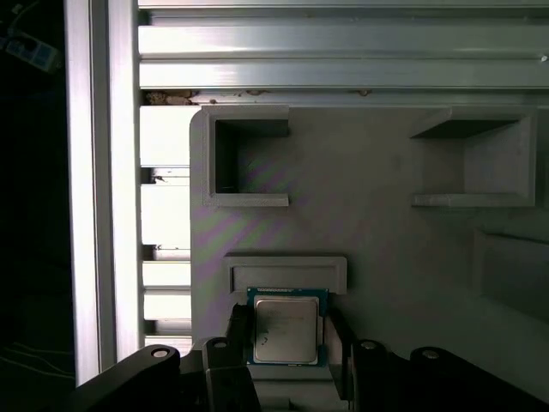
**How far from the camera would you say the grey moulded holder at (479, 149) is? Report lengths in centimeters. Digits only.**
15.3

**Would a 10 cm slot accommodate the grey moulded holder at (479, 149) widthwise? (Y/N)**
Y

